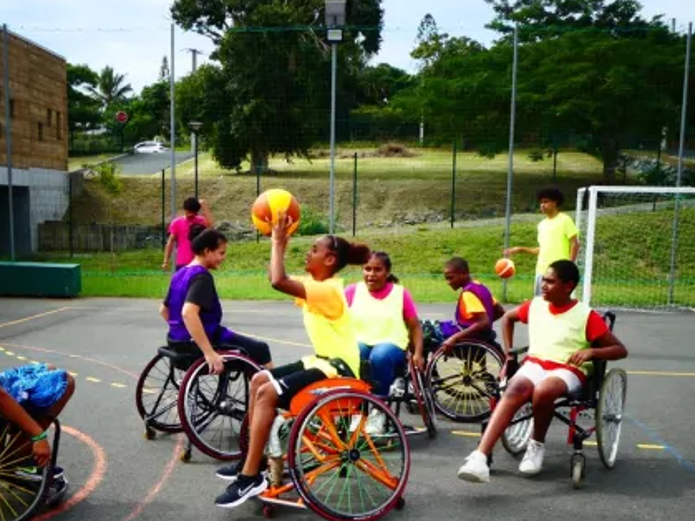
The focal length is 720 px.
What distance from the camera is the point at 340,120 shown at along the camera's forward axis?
647 inches

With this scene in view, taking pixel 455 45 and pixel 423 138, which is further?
pixel 455 45

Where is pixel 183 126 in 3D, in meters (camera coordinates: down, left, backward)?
(-4.30, 5.30, -22.69)

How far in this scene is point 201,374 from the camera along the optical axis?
193 inches

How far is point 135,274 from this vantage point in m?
16.5

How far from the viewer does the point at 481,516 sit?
163 inches

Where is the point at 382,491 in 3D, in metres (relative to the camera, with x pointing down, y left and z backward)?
(1.44, -0.21, -4.47)

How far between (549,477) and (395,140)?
54.1ft

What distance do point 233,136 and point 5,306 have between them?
10.2m

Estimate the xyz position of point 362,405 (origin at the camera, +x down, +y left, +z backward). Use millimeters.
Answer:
(803, -78, -3974)

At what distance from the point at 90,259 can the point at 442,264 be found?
1097 centimetres

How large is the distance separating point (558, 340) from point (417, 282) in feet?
35.8

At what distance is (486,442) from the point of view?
4306 mm

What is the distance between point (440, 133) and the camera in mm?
20352

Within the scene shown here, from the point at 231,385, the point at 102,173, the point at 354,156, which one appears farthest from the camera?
the point at 102,173

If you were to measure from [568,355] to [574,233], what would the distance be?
11.3 ft

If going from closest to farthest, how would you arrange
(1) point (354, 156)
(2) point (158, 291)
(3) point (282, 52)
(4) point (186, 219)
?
1. (4) point (186, 219)
2. (2) point (158, 291)
3. (3) point (282, 52)
4. (1) point (354, 156)

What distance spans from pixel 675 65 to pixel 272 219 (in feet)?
66.2

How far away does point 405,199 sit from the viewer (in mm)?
22786

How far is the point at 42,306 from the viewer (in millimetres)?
12189

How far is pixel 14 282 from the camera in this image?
1317 cm

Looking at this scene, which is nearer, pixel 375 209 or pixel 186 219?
pixel 186 219
